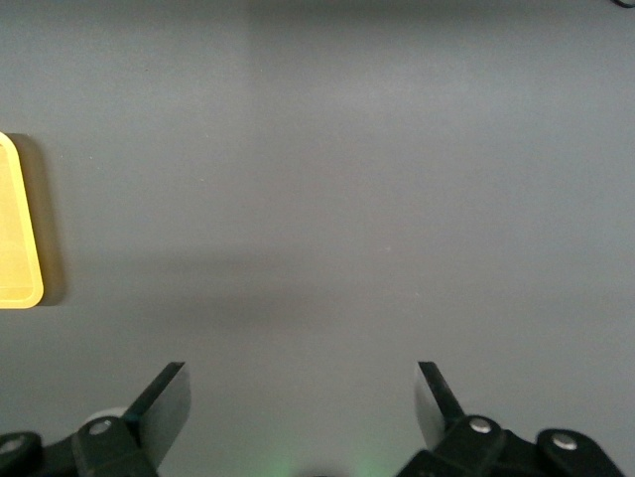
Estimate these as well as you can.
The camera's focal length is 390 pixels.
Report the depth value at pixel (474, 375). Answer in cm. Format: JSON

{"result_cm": 62.5}

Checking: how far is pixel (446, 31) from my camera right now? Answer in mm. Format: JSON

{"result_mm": 504}

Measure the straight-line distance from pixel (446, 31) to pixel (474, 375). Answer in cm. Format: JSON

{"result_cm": 51.8}

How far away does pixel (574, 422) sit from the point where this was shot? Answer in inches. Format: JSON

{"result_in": 25.3}

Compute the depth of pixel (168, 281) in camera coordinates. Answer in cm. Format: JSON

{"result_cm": 59.7}

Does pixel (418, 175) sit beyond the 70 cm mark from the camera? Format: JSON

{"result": false}

